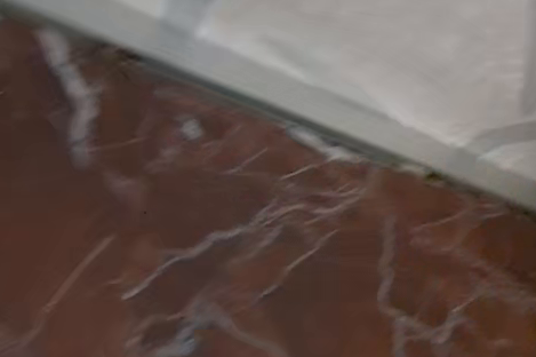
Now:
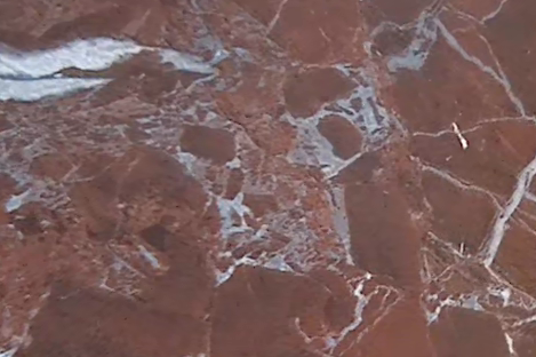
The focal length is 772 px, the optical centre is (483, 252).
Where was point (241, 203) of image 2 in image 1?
out of view
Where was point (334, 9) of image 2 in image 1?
[99, 311]
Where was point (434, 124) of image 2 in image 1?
out of view
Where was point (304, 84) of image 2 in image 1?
out of view
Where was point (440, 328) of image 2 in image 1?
out of view
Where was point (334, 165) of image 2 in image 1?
out of view
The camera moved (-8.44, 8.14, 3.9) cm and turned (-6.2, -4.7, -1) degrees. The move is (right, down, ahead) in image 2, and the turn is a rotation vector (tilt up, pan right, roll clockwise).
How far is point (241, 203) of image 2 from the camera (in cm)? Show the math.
In image 1: out of view, so can't triangulate
Depth: about 29.9 cm
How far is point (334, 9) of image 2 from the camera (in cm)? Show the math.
In image 1: (99, 311)
Lens distortion: small, but non-square pixels can throw off triangulation
Depth: about 33.4 cm
